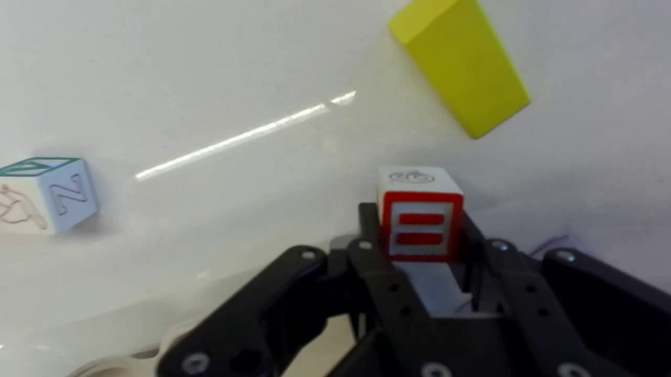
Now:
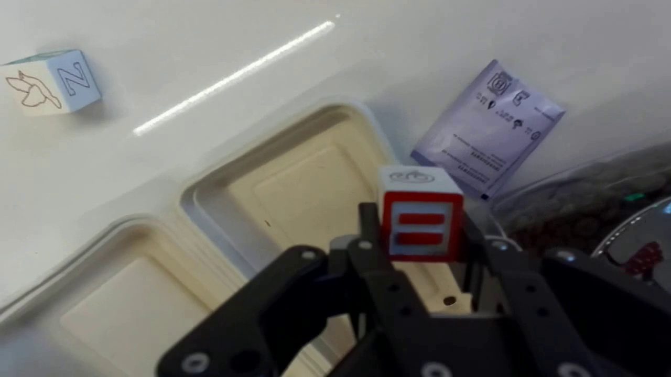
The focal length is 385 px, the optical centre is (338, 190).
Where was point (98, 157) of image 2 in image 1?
[81, 271]
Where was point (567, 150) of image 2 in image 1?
hidden
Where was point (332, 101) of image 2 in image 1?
hidden
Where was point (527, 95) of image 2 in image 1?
hidden
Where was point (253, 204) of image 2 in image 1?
hidden
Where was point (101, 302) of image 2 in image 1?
out of view
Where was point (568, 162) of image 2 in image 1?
hidden
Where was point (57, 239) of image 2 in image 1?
[14, 352]
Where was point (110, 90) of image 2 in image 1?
[110, 204]
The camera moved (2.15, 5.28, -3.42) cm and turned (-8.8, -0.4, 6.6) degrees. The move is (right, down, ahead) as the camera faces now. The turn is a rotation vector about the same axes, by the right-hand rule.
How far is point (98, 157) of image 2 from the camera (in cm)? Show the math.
Match in image 1: (81, 271)
Lens distortion: small
With the camera's turn undone = (81, 271) rotated by (8.8, 0.4, -6.6) degrees = (99, 238)
Parallax in y = 238 - 157 = 81 px
Pixels from centre = 238 - 190 = 48 px
Depth = (focal length * move down - pixels from centre * move ahead) / parallax = (385 * 5.28 - 48 * (-3.42)) / 81 = (2032.8 - (-164.16)) / 81 = 2196.96 / 81 = 27.1 cm
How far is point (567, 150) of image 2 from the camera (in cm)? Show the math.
Match in image 1: hidden, so can't triangulate
Depth by eye ~ 24.5 cm
